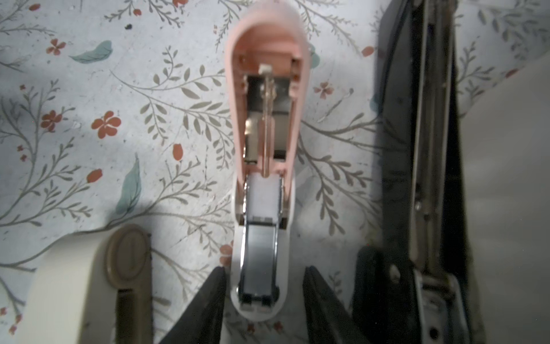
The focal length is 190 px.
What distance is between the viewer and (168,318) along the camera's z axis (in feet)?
0.313

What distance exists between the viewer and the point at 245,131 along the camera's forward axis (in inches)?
2.70

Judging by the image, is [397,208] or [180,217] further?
[180,217]

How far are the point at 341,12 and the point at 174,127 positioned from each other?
127mm

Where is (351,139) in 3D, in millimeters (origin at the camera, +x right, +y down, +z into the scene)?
(49, -15, 110)

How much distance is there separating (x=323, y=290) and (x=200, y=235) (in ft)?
0.211

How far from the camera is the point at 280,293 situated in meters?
0.087

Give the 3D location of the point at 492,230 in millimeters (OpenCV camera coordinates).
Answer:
(96, 25, 81)

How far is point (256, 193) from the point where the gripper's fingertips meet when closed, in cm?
4.1

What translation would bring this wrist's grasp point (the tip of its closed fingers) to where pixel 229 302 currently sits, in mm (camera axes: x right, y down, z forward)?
(-16, 13, 2)

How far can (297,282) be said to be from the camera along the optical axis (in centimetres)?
9.7

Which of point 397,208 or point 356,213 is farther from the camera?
point 356,213

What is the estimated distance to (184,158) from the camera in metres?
0.111

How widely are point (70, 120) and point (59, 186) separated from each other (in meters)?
0.038

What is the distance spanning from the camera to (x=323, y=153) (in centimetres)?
10.9

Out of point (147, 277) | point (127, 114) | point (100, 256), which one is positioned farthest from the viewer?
point (127, 114)

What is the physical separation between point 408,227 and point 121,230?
120mm

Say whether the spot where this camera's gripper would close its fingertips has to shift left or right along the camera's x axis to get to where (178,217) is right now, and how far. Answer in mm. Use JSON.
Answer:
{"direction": "left", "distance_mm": 46}

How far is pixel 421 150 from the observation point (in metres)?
0.080

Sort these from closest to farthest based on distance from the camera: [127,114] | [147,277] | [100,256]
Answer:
[100,256] → [147,277] → [127,114]

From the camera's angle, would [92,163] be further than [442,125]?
Yes

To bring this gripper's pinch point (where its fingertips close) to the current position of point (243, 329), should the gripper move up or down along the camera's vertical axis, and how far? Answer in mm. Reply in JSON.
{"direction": "down", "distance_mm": 23}

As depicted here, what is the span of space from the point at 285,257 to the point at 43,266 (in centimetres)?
9.4

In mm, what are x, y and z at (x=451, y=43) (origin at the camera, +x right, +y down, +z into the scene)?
(85, -52, 87)

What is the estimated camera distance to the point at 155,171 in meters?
0.110

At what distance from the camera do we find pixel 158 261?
10.1 centimetres

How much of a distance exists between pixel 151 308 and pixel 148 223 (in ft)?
0.129
